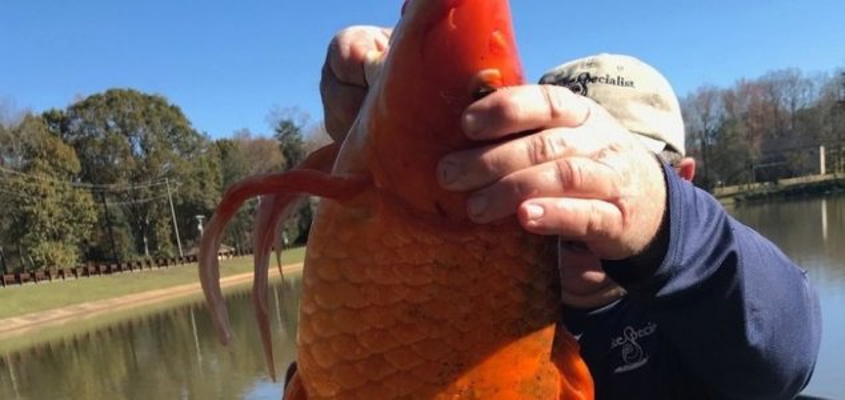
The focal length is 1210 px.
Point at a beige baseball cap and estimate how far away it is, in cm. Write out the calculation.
Location: (627, 96)
Endpoints: (569, 62), (683, 130)
Apparent span = √((683 − 569)² + (130 − 62)²) = 133 px
Real span ≈ 16.5 cm
Distance = focal length × real span / apparent span = 1210 × 16.5 / 133 = 150.1 cm
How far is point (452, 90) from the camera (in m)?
0.912
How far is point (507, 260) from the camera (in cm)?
96.5
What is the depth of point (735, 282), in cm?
109.7
